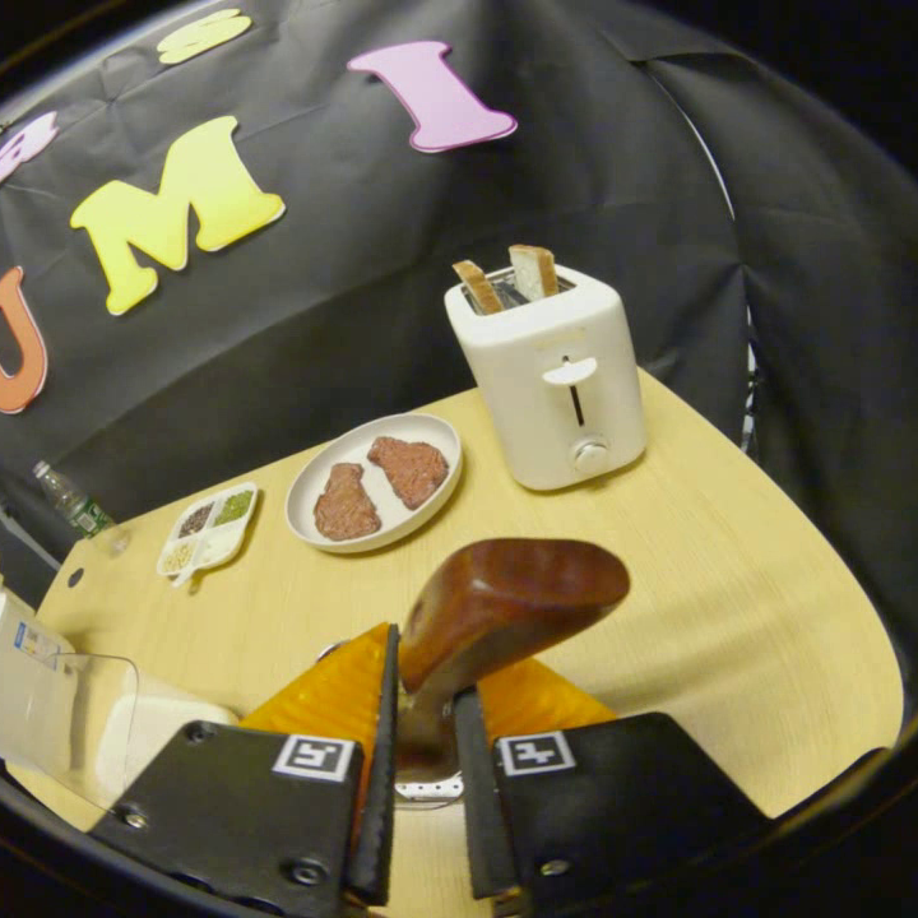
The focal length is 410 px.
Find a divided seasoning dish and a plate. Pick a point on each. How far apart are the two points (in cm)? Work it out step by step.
Divided seasoning dish: at (212, 531), depth ~ 50.1 cm
Plate: at (437, 440), depth ~ 46.1 cm
Difference across the image ~ 32.7 cm
Depth difference = 50.1 - 46.1 = 4.0 cm
Straight-line distance = sqrt(difference across the image**2 + depth difference**2) = sqrt(32.7**2 + 4.0**2) = 32.9 cm
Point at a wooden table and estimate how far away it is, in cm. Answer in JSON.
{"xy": [743, 599], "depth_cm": 17.9}
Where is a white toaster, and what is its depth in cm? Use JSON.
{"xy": [552, 370], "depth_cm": 26.1}
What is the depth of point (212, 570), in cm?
44.6
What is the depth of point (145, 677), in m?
0.308
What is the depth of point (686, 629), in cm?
18.9
